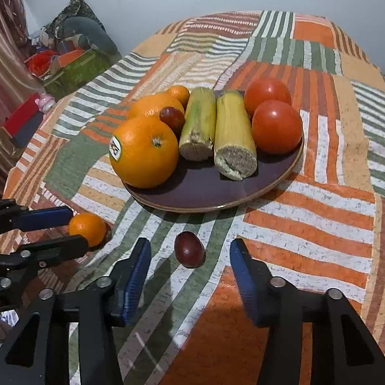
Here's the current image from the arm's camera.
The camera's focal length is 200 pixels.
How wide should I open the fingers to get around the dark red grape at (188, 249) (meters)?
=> 0.020 m
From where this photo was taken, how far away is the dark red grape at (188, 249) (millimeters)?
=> 131 mm
